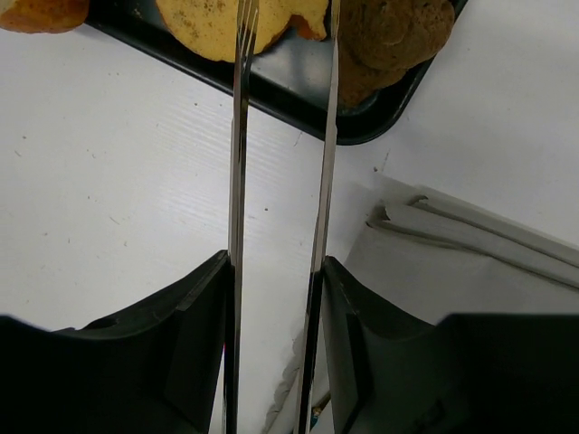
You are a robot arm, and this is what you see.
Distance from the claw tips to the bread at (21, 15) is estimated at 18.4 centimetres.
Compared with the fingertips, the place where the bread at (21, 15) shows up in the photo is higher.
